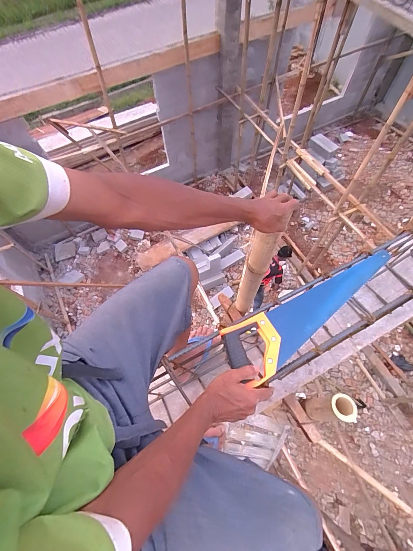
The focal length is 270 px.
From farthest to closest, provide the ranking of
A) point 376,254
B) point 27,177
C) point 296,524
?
point 376,254 > point 296,524 > point 27,177

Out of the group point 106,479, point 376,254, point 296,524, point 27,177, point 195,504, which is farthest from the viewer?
point 376,254

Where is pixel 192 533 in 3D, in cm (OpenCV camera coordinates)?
(-2.0, 35.4, 37.3)

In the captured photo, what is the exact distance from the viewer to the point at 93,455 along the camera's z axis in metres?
0.295

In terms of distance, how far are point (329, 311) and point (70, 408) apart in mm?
497

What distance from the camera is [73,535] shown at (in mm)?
217

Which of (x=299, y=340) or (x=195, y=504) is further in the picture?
(x=299, y=340)

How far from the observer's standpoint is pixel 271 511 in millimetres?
438

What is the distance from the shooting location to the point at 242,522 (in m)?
0.407

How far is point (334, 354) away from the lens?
1.034m

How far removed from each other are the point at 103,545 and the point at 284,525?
1.124ft

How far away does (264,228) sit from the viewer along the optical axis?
20.63 inches

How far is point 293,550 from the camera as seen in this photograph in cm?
41.4

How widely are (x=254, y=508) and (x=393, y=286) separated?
106.0 cm

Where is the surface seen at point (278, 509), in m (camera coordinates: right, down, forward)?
(0.118, 0.383, 0.444)

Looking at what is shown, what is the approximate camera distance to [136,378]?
1.565 feet

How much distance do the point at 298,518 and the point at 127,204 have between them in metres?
0.559

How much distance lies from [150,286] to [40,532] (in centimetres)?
41.5

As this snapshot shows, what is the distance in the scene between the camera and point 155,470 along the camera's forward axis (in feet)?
1.029

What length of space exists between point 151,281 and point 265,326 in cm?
25.9

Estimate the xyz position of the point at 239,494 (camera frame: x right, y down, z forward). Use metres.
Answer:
(0.052, 0.351, 0.435)

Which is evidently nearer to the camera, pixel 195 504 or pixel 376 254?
pixel 195 504

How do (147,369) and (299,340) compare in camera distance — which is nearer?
(147,369)
